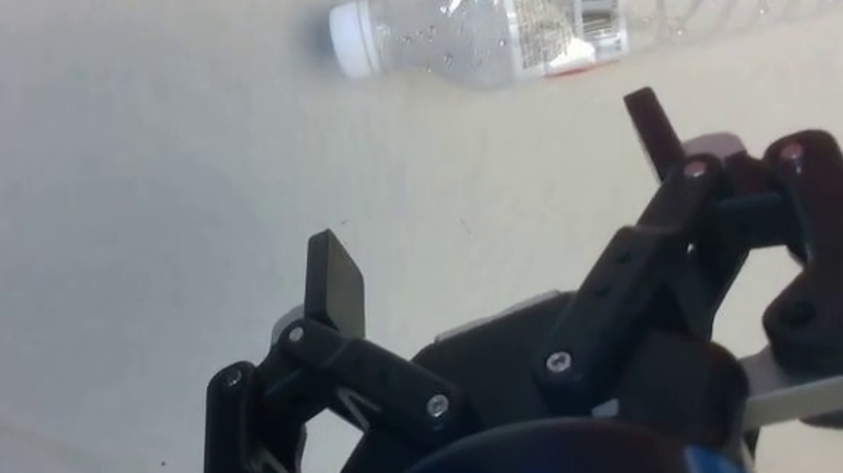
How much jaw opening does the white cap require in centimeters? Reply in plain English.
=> That'd be about 1.7 cm.
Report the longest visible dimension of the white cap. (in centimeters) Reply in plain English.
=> It's about 3.2 cm long.
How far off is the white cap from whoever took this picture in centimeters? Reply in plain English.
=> Looks like 38.4 cm.
